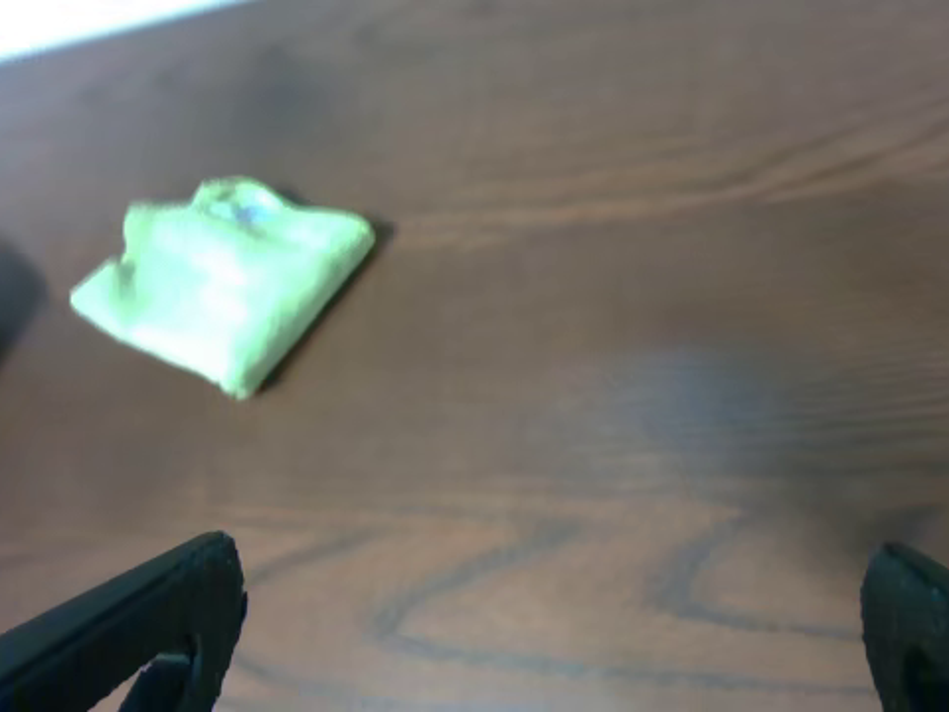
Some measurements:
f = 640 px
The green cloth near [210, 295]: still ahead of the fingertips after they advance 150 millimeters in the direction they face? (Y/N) Y
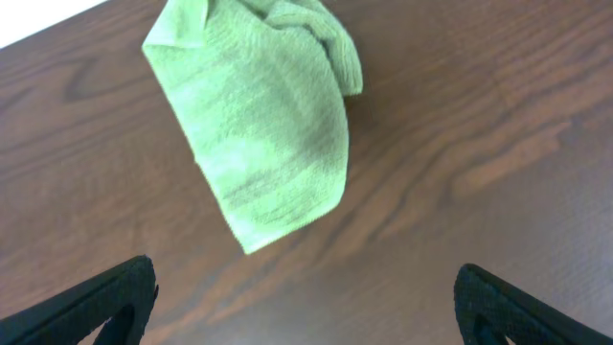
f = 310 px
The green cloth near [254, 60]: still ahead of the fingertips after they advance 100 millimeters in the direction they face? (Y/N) Y
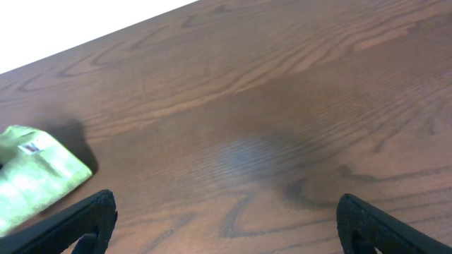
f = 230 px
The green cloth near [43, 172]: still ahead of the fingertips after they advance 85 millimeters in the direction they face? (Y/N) Y
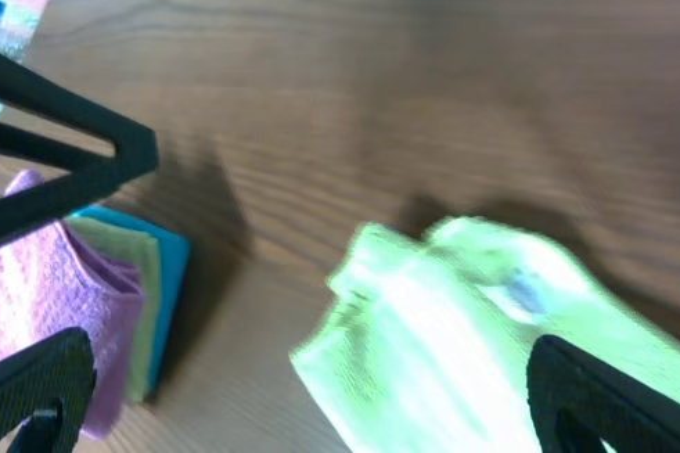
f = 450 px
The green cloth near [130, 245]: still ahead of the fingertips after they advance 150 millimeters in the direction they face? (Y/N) Y
